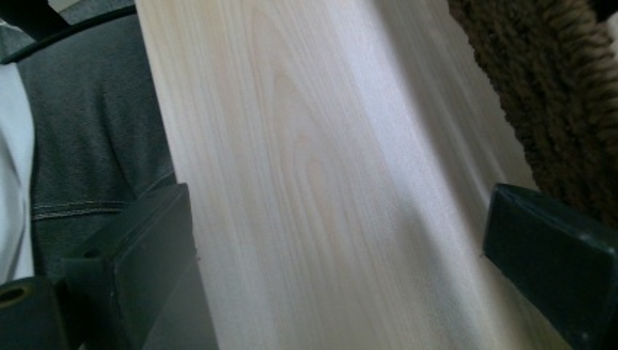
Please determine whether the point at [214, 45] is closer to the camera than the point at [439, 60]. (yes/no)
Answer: No
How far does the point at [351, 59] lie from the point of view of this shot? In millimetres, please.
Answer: 166 millimeters.
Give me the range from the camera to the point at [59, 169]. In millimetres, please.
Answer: I'd say 266 millimeters.
